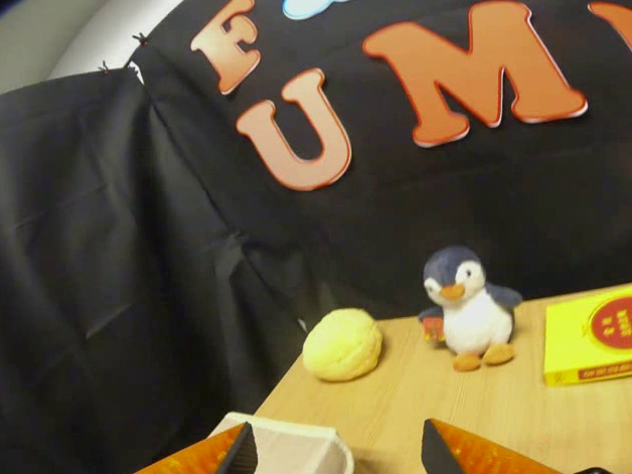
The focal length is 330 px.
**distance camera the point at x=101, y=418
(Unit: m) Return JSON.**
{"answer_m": 0.607}

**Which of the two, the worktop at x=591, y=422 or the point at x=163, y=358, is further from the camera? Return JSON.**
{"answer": "point at x=163, y=358"}

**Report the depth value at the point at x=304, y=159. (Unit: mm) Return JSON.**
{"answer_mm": 907}

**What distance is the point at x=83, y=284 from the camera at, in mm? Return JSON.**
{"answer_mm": 736}

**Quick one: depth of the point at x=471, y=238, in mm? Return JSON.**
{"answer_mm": 733}

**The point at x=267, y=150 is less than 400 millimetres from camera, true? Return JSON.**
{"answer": false}

